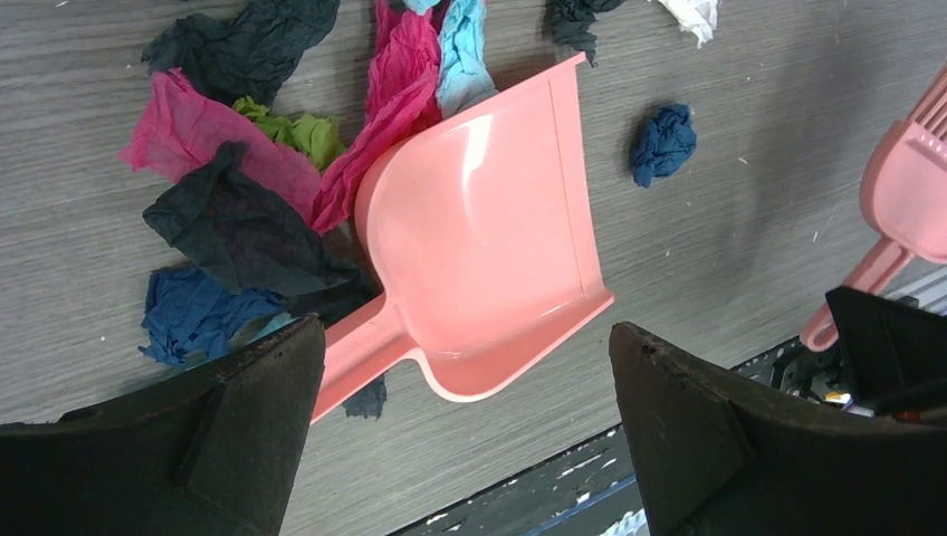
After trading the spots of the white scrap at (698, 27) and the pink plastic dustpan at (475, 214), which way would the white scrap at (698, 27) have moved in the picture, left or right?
left

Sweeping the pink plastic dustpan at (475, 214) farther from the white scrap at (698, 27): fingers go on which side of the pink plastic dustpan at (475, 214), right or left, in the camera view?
right

